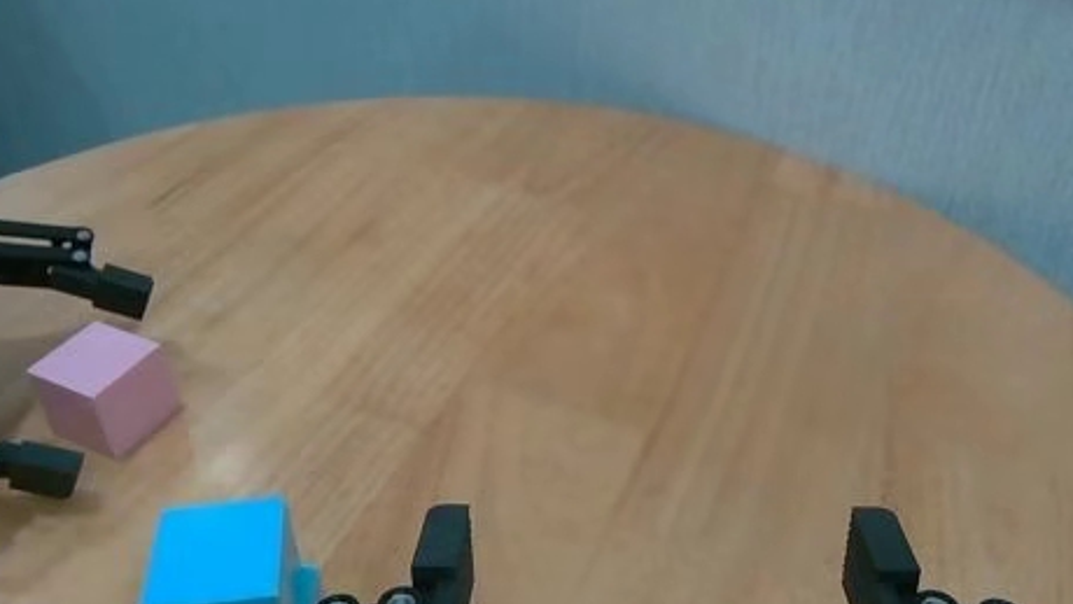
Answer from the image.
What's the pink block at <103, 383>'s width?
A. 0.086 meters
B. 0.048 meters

B.

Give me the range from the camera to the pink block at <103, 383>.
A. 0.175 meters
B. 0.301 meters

B.

